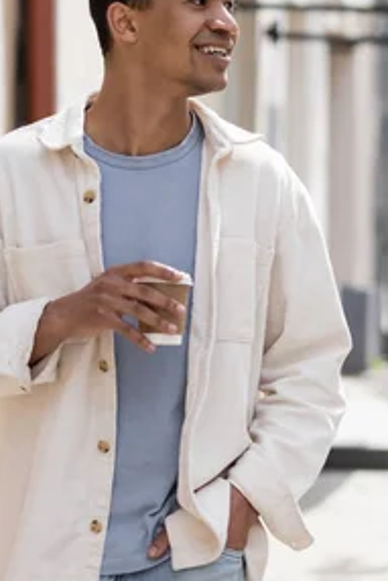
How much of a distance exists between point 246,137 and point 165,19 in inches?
9.9

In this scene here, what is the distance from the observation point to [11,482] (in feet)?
10.8

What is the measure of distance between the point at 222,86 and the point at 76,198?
0.29m

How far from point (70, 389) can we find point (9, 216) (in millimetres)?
294

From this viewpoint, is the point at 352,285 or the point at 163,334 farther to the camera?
the point at 352,285

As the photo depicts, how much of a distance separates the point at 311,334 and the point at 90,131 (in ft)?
1.56

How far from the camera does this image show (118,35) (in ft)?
10.9

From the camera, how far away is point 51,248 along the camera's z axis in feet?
10.7

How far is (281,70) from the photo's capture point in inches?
560

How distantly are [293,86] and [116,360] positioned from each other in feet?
40.6

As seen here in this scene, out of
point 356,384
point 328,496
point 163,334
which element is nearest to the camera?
point 163,334

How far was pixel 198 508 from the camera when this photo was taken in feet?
10.4

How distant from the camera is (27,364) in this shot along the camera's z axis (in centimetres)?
315

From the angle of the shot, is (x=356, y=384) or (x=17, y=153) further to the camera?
(x=356, y=384)

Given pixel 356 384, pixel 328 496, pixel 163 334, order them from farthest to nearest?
1. pixel 356 384
2. pixel 328 496
3. pixel 163 334

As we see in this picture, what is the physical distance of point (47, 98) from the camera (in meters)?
7.64

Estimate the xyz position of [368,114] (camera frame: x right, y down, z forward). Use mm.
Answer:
(1516, -1524, 18507)

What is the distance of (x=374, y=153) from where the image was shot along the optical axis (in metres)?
18.7

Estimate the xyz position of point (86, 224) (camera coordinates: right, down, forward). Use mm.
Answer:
(-165, -101, 3267)

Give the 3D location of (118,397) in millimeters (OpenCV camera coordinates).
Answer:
(-114, 161, 3239)

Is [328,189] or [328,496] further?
[328,189]

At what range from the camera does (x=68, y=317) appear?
122 inches

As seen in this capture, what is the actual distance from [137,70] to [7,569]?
2.61ft
